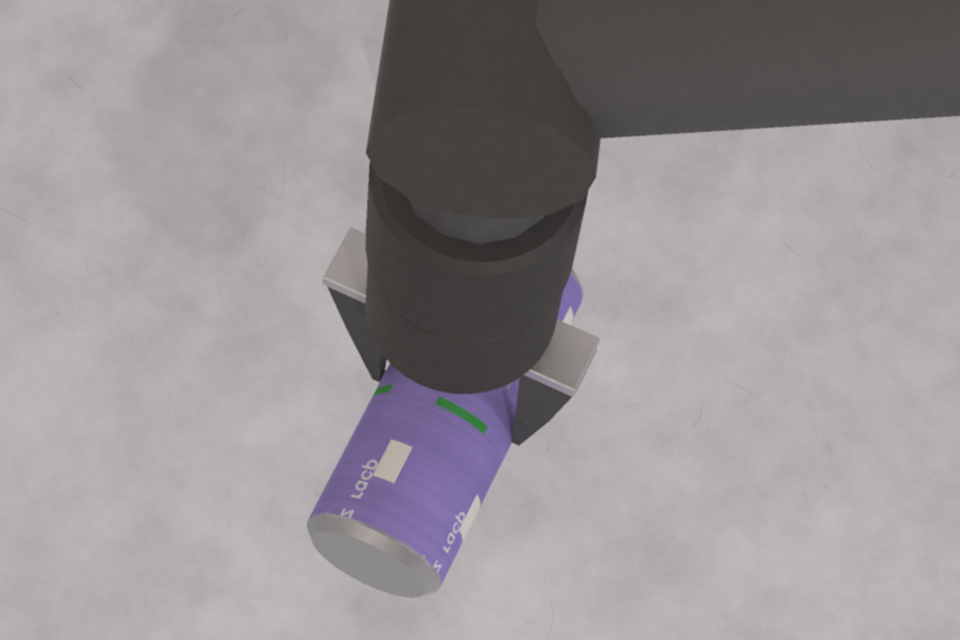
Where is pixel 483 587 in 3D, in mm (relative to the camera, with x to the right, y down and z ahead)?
(2, 126, 1313)

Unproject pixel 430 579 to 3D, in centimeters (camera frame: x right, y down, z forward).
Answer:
(-1.8, 9.2, 98.2)

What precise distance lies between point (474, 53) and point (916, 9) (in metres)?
0.117

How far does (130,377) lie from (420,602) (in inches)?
7.27

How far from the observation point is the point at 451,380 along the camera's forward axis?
91.0 centimetres

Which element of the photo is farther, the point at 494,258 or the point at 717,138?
the point at 717,138

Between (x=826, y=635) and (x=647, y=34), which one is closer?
(x=647, y=34)

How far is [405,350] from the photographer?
0.903 metres

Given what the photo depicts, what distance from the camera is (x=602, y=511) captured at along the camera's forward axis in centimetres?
132.8

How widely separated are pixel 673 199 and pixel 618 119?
649 millimetres

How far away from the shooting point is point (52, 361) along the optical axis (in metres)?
1.365

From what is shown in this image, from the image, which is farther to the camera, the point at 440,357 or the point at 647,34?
the point at 440,357

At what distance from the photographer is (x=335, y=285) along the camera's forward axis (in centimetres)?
93.7

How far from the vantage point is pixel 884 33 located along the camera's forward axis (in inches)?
28.25

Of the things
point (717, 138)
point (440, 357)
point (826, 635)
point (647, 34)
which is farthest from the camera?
point (717, 138)

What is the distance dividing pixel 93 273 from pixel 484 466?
442 mm

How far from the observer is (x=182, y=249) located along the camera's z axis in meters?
1.390

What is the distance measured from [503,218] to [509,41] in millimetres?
66

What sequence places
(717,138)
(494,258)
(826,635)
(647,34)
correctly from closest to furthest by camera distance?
(647,34) < (494,258) < (826,635) < (717,138)

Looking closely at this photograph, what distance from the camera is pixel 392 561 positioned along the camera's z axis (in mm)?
976

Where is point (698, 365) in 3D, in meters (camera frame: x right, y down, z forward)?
(0.107, 0.022, 1.360)

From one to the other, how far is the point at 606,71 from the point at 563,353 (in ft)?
0.663

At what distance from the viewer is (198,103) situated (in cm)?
142.6
